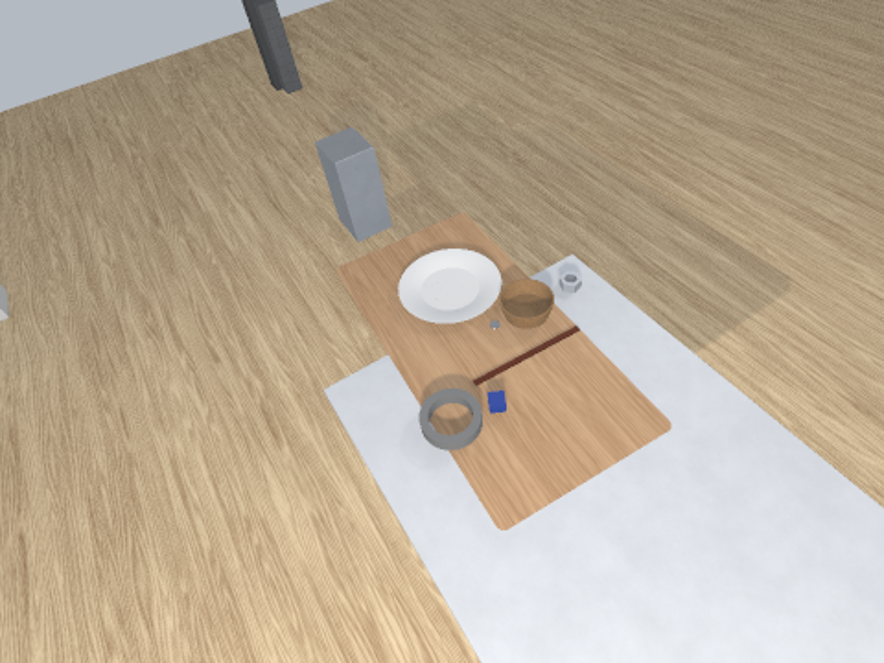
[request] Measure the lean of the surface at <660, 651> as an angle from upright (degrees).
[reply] roughly 90°
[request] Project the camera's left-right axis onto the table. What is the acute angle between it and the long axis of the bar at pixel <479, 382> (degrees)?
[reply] roughly 29°
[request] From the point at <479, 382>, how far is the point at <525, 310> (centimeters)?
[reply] roughly 18.6 cm
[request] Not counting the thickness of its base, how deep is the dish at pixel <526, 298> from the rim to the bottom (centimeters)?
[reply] roughly 3.1 cm
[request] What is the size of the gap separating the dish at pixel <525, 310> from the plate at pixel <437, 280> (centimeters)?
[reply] roughly 1.3 cm
